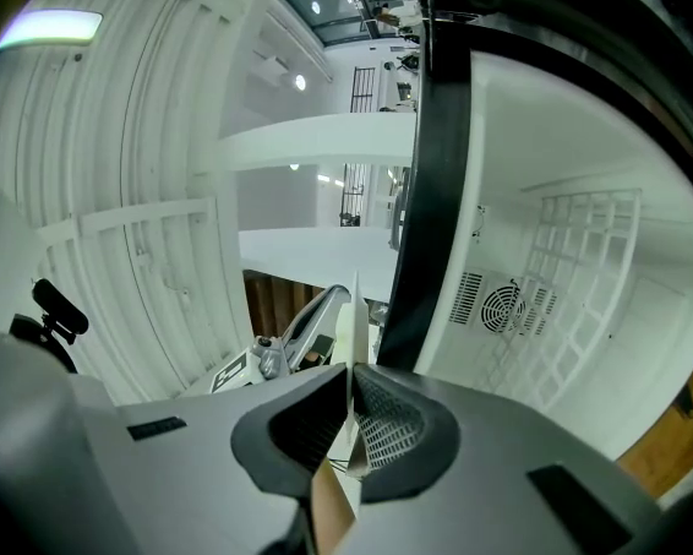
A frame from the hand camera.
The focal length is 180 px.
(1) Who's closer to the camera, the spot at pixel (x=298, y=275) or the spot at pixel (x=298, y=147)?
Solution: The closer one is the spot at pixel (x=298, y=147).
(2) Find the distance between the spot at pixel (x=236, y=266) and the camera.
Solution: It's about 256 centimetres away.
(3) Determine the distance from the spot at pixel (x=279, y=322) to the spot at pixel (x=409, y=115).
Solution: I get 394 centimetres.
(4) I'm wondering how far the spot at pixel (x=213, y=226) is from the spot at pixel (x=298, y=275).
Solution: Estimated: 132 centimetres.
